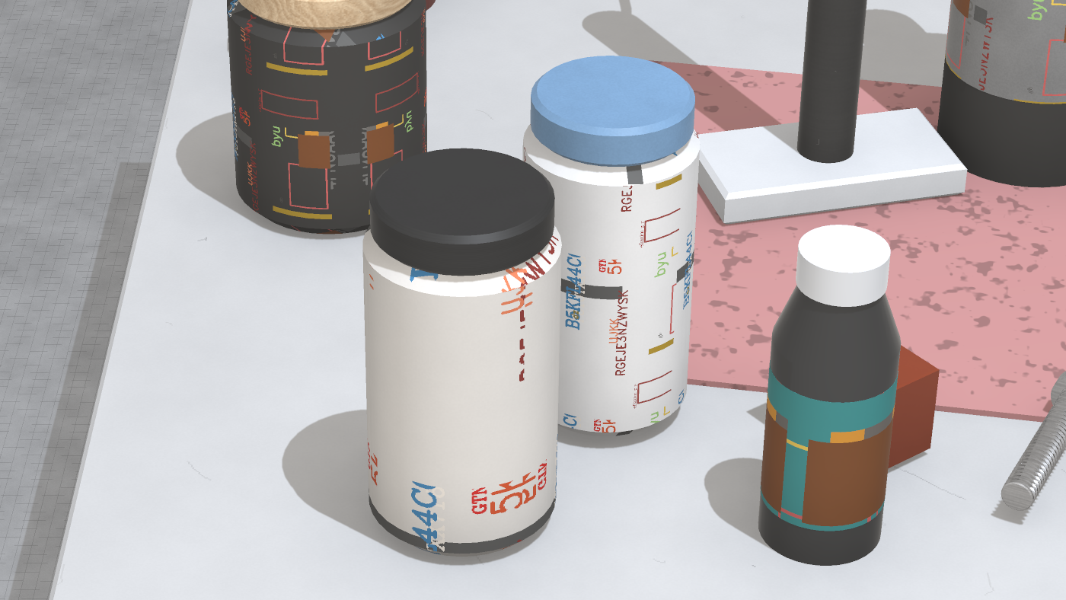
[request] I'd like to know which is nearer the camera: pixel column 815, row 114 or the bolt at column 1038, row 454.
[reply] bolt at column 1038, row 454
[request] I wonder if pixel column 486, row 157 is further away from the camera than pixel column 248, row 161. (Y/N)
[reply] N
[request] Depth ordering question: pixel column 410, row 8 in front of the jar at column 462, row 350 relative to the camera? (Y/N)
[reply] N
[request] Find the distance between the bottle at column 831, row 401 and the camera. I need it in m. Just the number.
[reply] 0.882
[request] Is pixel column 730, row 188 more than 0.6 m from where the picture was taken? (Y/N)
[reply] Y
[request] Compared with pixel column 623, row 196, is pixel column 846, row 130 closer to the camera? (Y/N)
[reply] N
